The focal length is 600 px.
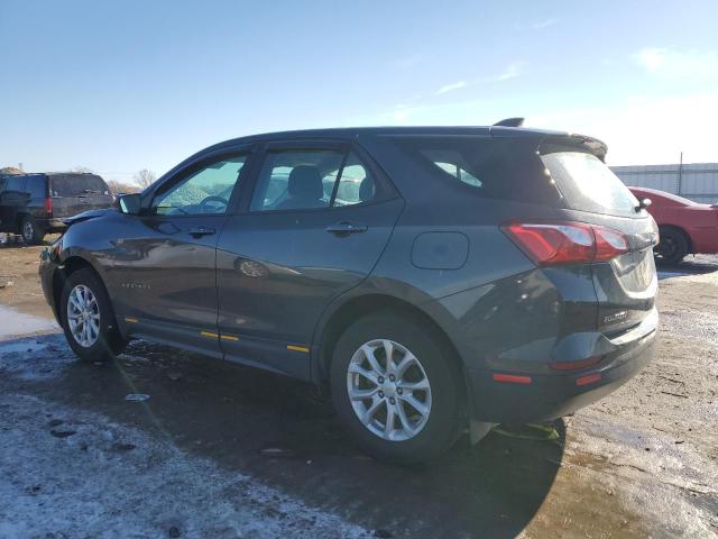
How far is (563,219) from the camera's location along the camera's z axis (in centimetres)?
284

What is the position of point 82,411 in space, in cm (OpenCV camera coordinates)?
(-185, 95, 402)

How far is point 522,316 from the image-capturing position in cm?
279

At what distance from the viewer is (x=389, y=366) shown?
3215 mm

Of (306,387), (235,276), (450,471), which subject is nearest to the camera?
(450,471)

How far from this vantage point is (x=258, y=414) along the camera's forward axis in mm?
4012

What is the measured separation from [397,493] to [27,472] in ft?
6.38

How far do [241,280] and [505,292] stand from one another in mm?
1753

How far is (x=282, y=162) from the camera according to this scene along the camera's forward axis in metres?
3.95

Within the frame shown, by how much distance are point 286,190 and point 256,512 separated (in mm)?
1952

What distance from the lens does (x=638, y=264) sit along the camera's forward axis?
3201 mm

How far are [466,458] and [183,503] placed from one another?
1.52 metres

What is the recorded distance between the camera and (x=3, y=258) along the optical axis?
12.8 meters

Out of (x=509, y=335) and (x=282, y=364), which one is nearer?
(x=509, y=335)

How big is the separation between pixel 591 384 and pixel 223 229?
96.1 inches

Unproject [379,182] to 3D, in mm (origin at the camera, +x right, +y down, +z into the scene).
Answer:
(116, -486, 3354)

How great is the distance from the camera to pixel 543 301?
2.75m

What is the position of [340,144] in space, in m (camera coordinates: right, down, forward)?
(-0.11, -0.76, 3.66)

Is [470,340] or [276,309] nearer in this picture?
[470,340]

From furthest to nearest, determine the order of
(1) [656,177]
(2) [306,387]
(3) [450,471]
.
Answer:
1. (1) [656,177]
2. (2) [306,387]
3. (3) [450,471]

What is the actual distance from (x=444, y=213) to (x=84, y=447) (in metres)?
2.43

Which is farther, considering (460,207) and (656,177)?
(656,177)

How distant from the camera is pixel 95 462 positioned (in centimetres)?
327
